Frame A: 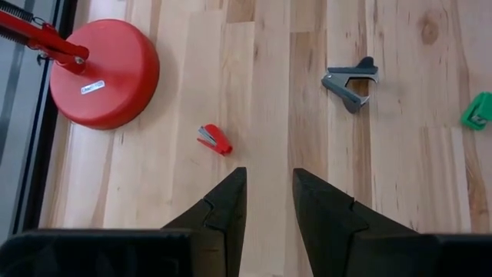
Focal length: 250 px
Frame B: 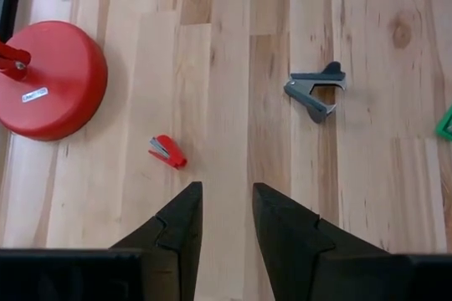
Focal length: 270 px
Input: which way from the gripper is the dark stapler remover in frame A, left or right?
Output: right
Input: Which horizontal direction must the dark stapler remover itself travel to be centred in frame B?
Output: left
